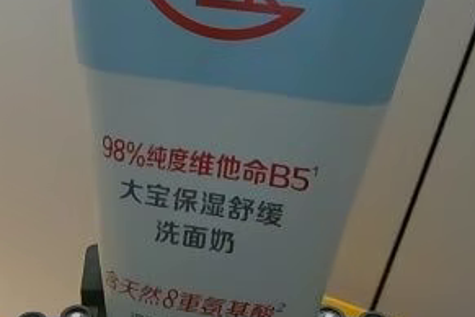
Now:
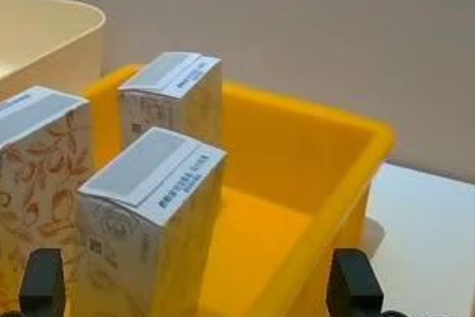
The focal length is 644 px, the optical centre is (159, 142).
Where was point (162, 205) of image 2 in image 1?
out of view
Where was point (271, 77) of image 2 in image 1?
out of view
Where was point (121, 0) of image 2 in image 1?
out of view
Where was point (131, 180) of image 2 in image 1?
out of view
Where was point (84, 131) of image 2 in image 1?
out of view
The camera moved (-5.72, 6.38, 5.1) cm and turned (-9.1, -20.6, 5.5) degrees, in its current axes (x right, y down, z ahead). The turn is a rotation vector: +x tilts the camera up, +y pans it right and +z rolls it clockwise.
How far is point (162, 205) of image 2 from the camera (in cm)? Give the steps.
Match in image 1: out of view, so can't triangulate
Depth by eye ≈ 22.4 cm
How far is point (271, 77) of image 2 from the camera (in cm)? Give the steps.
Match in image 1: out of view, so can't triangulate
Depth by eye ≈ 49.0 cm
